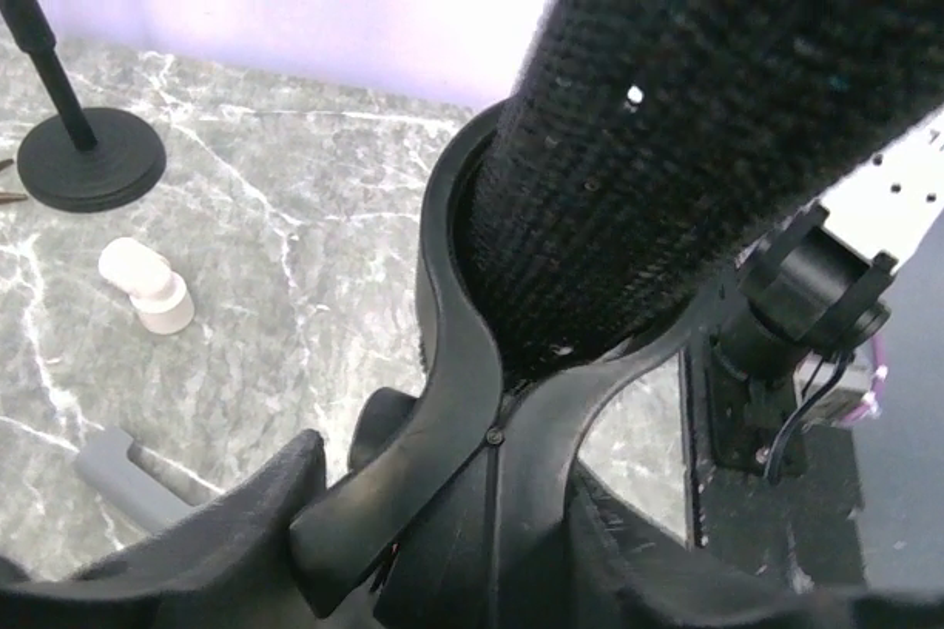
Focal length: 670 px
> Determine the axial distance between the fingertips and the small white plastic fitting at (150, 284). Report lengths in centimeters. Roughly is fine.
24 cm more.
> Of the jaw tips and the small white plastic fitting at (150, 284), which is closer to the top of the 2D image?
The small white plastic fitting at (150, 284) is closer to the top edge than the jaw tips.
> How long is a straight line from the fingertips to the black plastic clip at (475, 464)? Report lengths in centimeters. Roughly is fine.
The gap is 4 cm.
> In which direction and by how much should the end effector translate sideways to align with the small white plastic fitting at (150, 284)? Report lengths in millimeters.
213 mm left, more or less.
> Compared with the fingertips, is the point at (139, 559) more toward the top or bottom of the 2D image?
The point at (139, 559) is nearer the bottom of the 2D image than the fingertips.
